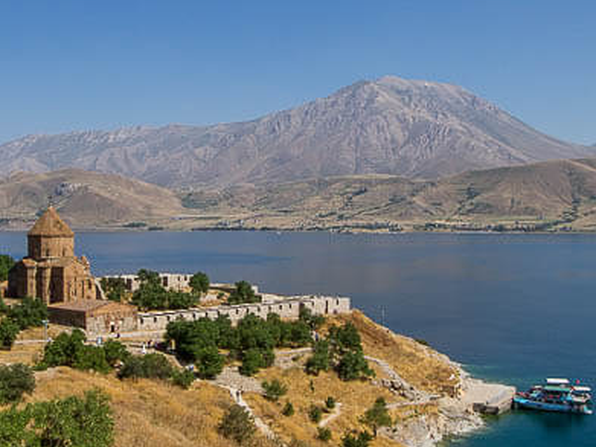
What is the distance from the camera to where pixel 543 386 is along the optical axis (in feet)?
163

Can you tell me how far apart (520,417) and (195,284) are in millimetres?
27034

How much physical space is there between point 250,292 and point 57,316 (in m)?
17.0

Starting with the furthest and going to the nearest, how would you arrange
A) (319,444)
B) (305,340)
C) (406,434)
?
(305,340), (406,434), (319,444)

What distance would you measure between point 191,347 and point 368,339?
15737 millimetres

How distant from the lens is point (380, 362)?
48.8 m

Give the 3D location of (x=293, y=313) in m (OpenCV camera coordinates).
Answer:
(-0.46, 6.85, 55.38)

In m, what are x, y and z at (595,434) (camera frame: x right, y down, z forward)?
(16.84, 12.19, 43.49)

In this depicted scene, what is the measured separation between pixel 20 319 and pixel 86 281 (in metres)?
9.00

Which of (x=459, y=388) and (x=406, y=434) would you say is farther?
(x=459, y=388)

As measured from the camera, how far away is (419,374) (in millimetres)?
49987

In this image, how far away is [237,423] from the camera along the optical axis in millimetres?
28977

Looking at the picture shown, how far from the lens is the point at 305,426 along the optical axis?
3502 centimetres

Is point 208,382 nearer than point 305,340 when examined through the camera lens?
Yes

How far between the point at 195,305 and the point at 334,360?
12933mm

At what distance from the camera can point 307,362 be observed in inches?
1735

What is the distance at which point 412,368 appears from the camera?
50.4 m

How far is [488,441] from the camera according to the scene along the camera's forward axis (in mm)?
42563

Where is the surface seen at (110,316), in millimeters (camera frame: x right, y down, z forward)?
(-11488, 5830, 45178)

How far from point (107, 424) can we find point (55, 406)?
1.26m

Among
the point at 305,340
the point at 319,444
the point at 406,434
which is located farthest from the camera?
the point at 305,340

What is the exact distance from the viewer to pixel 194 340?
41.0 meters
